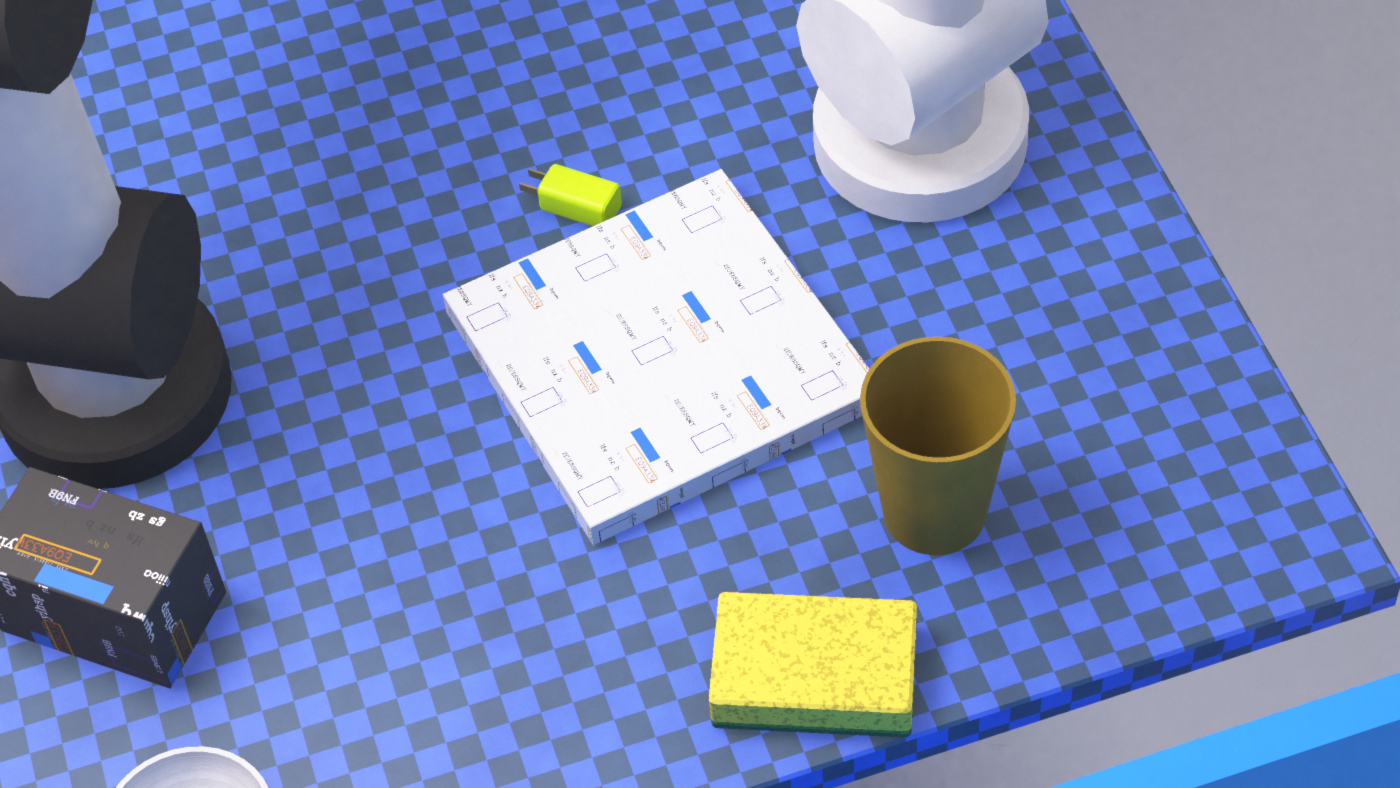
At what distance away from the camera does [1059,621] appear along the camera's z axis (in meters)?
1.558

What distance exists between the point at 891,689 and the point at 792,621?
6.9 cm

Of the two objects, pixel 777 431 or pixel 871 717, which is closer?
pixel 871 717

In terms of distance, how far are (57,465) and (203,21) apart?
38.3 cm

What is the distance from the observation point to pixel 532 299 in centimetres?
168.9

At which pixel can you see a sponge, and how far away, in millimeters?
(813,664), 1516 millimeters

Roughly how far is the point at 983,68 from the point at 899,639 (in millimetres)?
362

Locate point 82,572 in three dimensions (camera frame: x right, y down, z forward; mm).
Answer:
(-340, 98, 1524)

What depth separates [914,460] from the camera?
149.4 cm

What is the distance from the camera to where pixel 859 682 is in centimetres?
150.8

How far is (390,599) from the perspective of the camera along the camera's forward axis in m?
1.591

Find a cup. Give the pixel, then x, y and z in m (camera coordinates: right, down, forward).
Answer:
(936, 420), at (0.135, 0.015, 1.587)

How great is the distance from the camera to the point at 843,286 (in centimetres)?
170.8

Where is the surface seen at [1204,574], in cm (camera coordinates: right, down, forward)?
(28.6, 10.2, 157.1)

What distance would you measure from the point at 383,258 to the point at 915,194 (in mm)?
335

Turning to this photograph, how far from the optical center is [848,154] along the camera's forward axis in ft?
5.659

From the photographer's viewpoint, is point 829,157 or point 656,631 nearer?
point 656,631

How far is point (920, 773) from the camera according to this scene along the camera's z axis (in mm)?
2399

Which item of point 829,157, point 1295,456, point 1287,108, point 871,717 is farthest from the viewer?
point 1287,108
